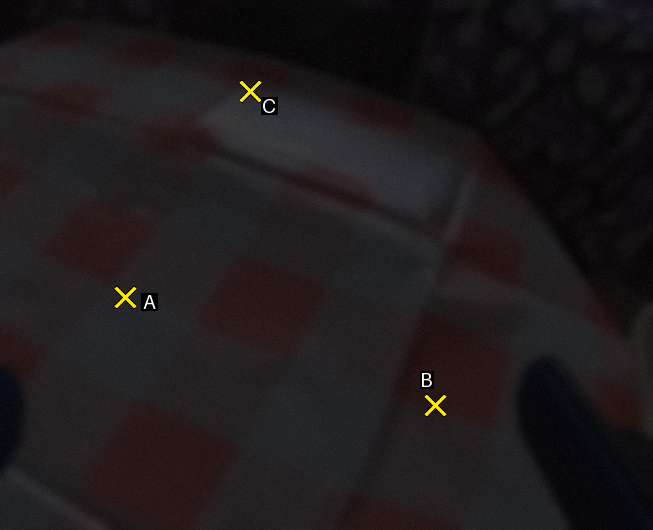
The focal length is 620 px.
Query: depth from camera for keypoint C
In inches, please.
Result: About 19.5 inches.
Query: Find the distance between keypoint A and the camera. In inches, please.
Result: About 13.3 inches.
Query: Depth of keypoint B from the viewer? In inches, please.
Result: About 12.1 inches.
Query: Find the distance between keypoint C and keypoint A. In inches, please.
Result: About 9.2 inches.
